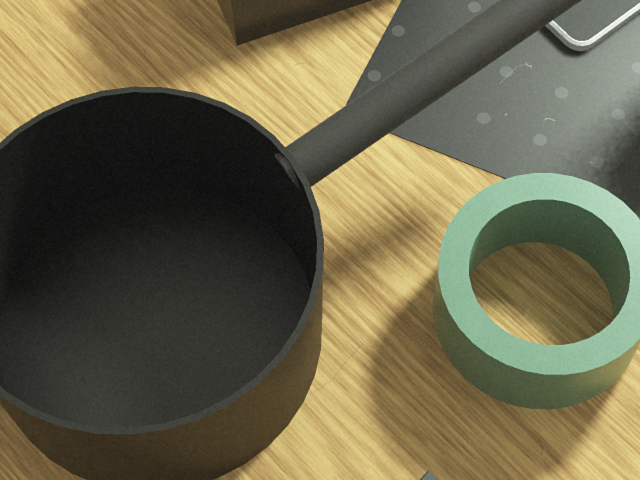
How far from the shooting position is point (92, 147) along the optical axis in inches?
27.27

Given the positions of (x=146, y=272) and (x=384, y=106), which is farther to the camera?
(x=146, y=272)

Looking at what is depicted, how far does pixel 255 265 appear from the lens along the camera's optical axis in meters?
0.719

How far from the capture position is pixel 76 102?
0.657 metres

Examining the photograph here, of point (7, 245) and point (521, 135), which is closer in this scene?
point (7, 245)

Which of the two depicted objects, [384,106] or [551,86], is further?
[551,86]

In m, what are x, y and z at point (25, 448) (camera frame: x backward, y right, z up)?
(-0.683, -0.143, -0.101)

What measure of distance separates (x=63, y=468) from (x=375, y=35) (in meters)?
0.291

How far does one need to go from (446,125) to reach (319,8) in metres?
0.098

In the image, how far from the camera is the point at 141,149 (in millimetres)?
704

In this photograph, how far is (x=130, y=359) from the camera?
698 millimetres

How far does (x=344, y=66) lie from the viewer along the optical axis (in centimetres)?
77.5

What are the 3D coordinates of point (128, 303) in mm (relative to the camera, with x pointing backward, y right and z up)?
(-711, -97, -32)

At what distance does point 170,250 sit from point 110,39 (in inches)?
5.45

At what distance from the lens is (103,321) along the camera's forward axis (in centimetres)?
70.7

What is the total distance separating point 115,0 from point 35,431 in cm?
28.0

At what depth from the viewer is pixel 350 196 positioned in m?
0.740
